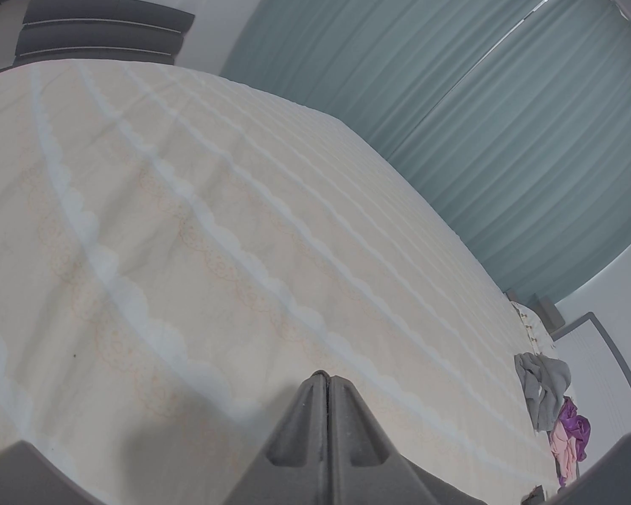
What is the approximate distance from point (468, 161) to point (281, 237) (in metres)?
1.459

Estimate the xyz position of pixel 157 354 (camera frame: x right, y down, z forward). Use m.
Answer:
(-0.076, 0.047, 0.085)

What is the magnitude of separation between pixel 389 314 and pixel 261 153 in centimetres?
25.1

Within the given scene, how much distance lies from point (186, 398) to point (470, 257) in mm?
1070

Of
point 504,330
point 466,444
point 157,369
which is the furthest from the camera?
point 504,330

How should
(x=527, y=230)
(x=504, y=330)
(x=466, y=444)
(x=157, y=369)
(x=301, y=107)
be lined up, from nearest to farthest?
(x=157, y=369), (x=466, y=444), (x=504, y=330), (x=301, y=107), (x=527, y=230)

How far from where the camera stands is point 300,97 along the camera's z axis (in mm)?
1402

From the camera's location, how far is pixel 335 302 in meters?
0.178

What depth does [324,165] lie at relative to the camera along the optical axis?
382 mm

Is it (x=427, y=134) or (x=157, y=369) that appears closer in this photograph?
(x=157, y=369)

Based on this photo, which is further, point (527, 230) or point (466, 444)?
point (527, 230)

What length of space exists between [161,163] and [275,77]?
69.79 inches

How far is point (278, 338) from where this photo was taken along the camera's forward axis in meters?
0.129

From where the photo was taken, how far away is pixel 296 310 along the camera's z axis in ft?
0.495

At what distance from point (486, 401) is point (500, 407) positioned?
0.066 metres

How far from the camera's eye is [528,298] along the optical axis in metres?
1.227

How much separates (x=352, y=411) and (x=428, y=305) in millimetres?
257

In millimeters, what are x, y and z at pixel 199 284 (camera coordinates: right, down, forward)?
(-69, 18, 121)

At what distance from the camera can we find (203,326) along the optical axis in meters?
0.107

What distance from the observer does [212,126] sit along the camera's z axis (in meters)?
0.251

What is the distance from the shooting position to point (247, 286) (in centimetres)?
14.0

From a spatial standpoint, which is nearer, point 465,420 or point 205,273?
point 205,273

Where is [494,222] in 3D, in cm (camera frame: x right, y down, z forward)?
(116.8, -22.1, 117.8)
